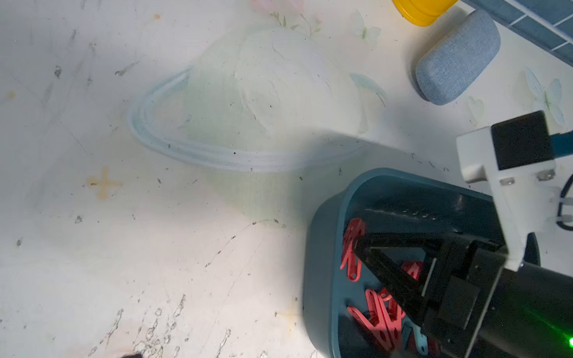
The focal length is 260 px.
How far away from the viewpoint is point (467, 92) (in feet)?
1.318

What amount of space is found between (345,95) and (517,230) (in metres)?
0.195

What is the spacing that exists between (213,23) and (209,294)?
23.0cm

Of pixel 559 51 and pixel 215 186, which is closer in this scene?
pixel 215 186

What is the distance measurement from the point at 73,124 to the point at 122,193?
59 millimetres

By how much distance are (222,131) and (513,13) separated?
546 mm

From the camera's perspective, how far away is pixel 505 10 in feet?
1.613

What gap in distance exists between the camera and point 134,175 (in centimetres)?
20.0

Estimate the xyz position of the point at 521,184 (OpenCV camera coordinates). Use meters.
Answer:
(0.138, 0.004, 0.167)

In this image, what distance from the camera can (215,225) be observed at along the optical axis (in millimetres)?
218

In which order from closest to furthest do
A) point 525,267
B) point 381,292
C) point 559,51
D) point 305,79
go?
point 525,267 < point 381,292 < point 305,79 < point 559,51

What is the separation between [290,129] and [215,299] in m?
0.163

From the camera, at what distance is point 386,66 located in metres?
0.341

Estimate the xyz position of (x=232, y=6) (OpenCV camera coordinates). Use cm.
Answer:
(-5.4, -15.5, 26.9)

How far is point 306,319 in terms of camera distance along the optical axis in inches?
8.64

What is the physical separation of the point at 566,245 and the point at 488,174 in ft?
1.387

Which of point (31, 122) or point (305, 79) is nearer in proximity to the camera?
point (31, 122)

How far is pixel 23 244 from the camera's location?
162 millimetres

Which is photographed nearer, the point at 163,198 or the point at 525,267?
the point at 525,267

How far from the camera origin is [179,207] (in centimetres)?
20.9

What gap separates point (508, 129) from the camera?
17.3 cm

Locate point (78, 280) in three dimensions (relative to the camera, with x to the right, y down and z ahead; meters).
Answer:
(-0.149, 0.067, 0.170)

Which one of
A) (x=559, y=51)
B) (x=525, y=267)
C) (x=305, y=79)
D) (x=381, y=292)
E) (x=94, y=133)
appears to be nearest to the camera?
(x=525, y=267)
